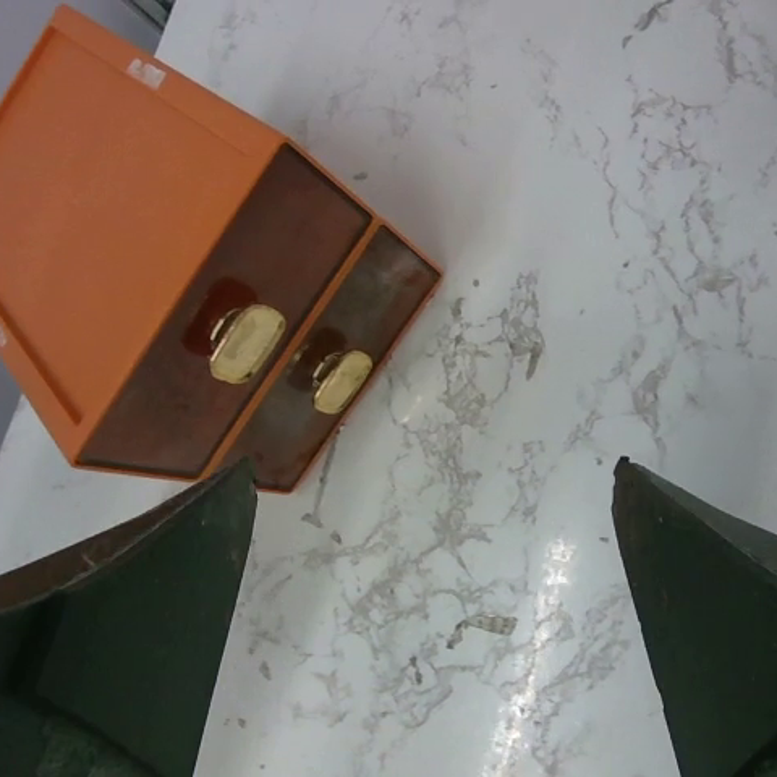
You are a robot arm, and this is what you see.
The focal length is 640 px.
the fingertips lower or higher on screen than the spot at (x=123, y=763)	Higher.
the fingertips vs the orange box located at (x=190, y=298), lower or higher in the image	Lower.
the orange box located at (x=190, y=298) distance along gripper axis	4.6 in.
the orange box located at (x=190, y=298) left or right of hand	Left.
